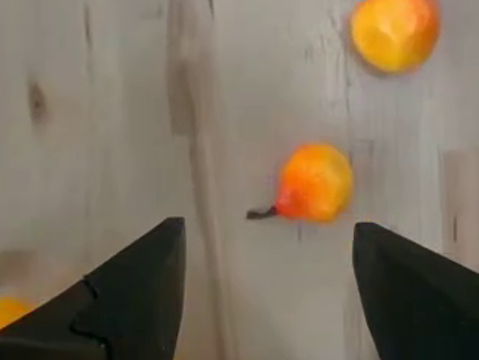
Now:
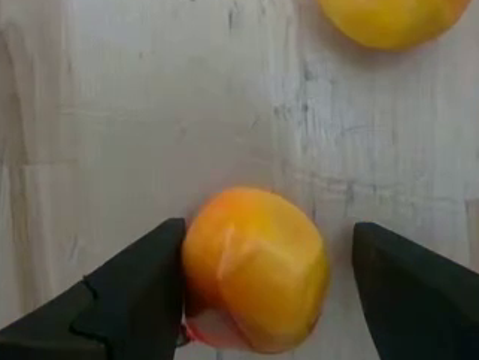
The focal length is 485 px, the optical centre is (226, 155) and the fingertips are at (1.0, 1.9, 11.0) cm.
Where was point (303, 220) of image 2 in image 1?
[344, 160]
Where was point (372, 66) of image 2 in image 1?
[385, 78]
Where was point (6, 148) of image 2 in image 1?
[186, 126]
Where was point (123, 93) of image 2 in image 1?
[248, 94]
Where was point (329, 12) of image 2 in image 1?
[359, 51]
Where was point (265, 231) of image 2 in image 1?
[325, 164]
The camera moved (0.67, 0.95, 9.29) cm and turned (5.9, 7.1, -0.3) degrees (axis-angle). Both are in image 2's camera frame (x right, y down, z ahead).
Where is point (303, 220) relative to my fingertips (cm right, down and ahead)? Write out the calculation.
In image 1: (344, 160)
Lens distortion: small
Corrected for the turn = (344, 160) rotated by (-5.9, -7.1, 0.3) degrees = (282, 210)
Disparity in x = 282 - 303 = -21 px
Pixels from centre = 282 - 226 = 56 px
Depth = (focal length * move right - pixels from centre * move ahead) / disparity = (485 * 0.67 - 56 * 9.29) / (-21) = (324.95 - 520.24) / (-21) = -195.29 / (-21) = 9.3 cm
Right of the camera = (x - centre x) * depth / focal length = (303 - 226) * 9.3 / 485 = 1.5 cm
Down from the camera = (y - centre y) * depth / focal length = (220 - 155) * 9.3 / 485 = 1.2 cm
From the fingertips = (right, down, depth) - fingertips = (1.5, 1.2, 9.3) - (1.0, 1.9, 11.0) = (0.5, -0.7, -1.7) cm
Would the fingertips close on that exact spot? maybe
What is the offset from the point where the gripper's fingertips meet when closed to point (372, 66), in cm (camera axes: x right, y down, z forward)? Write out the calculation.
In image 1: (385, 78)
Lens distortion: small
Corrected for the turn = (385, 78) rotated by (-5.9, -7.1, 0.3) degrees = (320, 131)
Disparity in y = 131 - 66 = 65 px
Pixels from centre = 131 - 155 = -24 px
Depth = (focal length * move down - pixels from centre * move ahead) / disparity = (485 * 0.95 - (-24) * 9.29) / 65 = (460.75 - (-222.96)) / 65 = 683.71 / 65 = 10.5 cm
Right of the camera = (x - centre x) * depth / focal length = (372 - 226) * 10.5 / 485 = 3.2 cm
Down from the camera = (y - centre y) * depth / focal length = (66 - 155) * 10.5 / 485 = -1.9 cm
From the fingertips = (right, down, depth) - fingertips = (3.2, -1.9, 10.5) - (1.0, 1.9, 11.0) = (2.2, -3.8, -0.5) cm
Would the fingertips close on that exact spot? no
